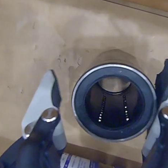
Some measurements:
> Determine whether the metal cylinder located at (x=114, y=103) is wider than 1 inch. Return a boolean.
True
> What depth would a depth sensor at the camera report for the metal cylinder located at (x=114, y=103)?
5.0 inches
